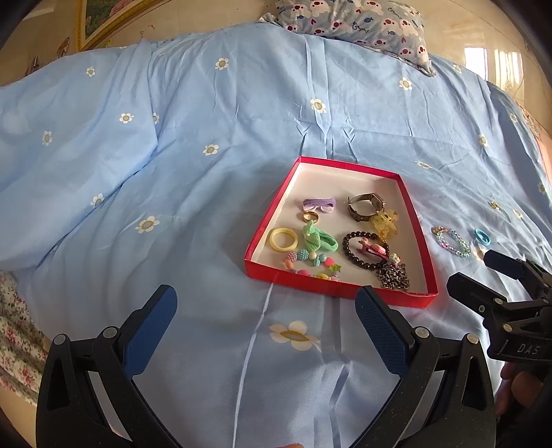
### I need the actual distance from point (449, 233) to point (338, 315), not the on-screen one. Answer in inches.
10 inches

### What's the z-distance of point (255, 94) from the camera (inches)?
21 inches

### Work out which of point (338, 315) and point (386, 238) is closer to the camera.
point (338, 315)

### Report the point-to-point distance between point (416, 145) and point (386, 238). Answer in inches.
16 inches

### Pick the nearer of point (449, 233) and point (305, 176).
point (449, 233)

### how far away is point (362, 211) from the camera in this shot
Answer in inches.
12 inches

